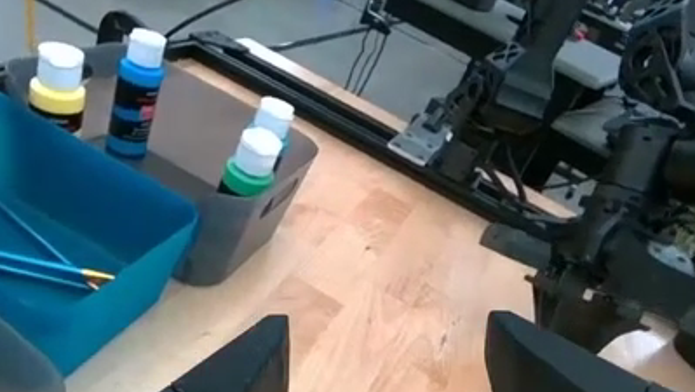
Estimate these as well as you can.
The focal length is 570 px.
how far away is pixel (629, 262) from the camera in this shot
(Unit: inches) 15.0 inches
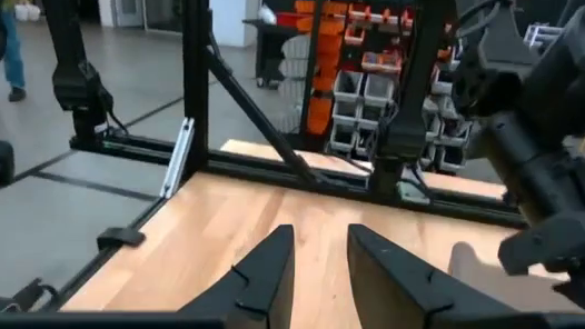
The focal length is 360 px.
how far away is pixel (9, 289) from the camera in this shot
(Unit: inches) 56.4 inches
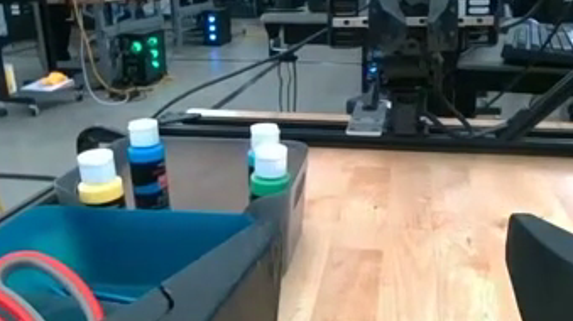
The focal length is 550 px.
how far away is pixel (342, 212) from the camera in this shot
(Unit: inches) 22.7 inches
